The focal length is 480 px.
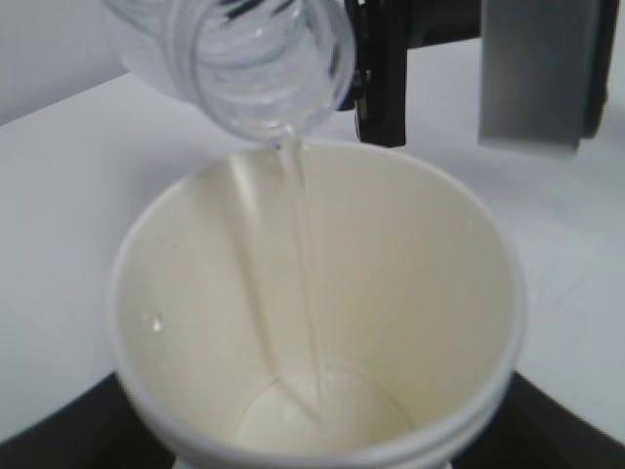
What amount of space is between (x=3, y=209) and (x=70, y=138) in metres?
0.074

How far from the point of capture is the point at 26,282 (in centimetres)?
22.6

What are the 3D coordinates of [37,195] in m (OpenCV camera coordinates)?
(-0.156, -0.014, 0.272)

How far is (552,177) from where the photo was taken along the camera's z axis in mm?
300

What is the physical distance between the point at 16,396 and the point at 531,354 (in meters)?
0.210

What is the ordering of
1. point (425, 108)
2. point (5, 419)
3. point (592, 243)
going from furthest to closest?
point (425, 108) > point (592, 243) > point (5, 419)

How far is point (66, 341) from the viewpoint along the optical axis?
8.04 inches

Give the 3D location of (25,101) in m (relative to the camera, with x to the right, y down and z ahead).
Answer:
(-0.229, -0.095, 0.382)

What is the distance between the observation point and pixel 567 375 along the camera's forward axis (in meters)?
0.201

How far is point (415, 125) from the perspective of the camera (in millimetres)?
341

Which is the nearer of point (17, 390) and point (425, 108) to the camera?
point (17, 390)

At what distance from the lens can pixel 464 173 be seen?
301 millimetres

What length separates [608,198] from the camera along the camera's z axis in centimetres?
28.7

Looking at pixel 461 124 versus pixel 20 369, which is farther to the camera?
pixel 461 124

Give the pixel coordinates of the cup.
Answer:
(391, 264)

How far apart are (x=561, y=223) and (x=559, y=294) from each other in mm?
54

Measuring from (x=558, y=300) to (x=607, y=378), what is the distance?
4.1cm

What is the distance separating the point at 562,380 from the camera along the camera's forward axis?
0.655 feet
